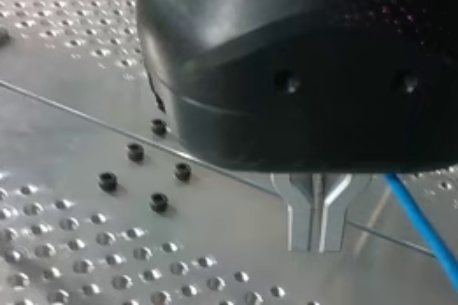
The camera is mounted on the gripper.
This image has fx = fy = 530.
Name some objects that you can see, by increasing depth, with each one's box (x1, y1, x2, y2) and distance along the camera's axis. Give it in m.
black screw: [149, 193, 168, 214]; 0.289 m
black screw: [98, 172, 118, 193]; 0.291 m
black screw: [174, 163, 191, 182]; 0.310 m
black screw: [126, 144, 144, 163]; 0.312 m
black screw: [151, 119, 167, 137]; 0.334 m

